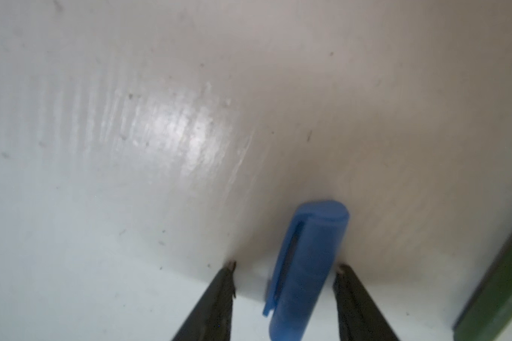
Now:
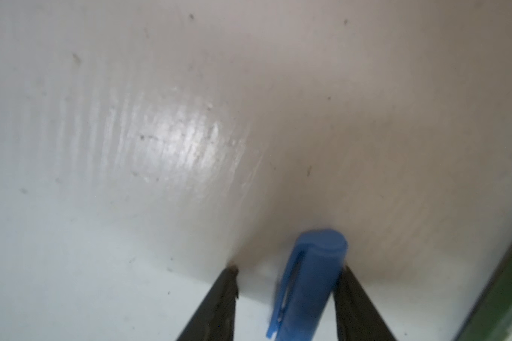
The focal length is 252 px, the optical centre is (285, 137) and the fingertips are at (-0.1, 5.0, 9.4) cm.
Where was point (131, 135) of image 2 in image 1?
[118, 93]
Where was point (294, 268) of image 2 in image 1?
[292, 239]
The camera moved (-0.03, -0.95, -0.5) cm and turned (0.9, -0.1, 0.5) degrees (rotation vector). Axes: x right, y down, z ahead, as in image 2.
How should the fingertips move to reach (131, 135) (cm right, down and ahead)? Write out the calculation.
Same point in image 1: (118, 93)
Lens distortion: small
Without the rotation = (118, 93) rotated by (-0.9, 0.1, -0.5) degrees = (119, 99)
Disparity in y = 99 - 135 = -36 px
Pixels from centre = 99 - 137 = -38 px
Depth = (focal length · move down - pixels from centre · move ahead) / disparity = (252 · (-0.95) - (-38) · (-0.5)) / (-36) = (-239.4 - 19) / (-36) = -258.4 / (-36) = 7.2 cm
Right of the camera = (x - centre x) · depth / focal length = (131 - 285) · 7.2 / 252 = -4.4 cm
Down from the camera = (y - centre y) · depth / focal length = (135 - 137) · 7.2 / 252 = -0.1 cm
Offset = (right, down, depth) - fingertips = (-4.4, -0.1, 7.2) - (-0.1, 5.0, 9.4) = (-4.3, -5.1, -2.2) cm
Between the fingers? no
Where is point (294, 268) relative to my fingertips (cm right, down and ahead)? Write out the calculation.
Same point in image 1: (292, 239)
Lens distortion: small, but non-square pixels can throw off triangulation
Estimated depth ≈ 9.2 cm
Right of the camera ≈ 0.3 cm
Down from the camera ≈ 4.5 cm
Offset = (right, down, depth) - fingertips = (0.3, 4.5, 9.2) - (-0.1, 5.0, 9.4) = (0.4, -0.5, -0.2) cm
Between the fingers? yes
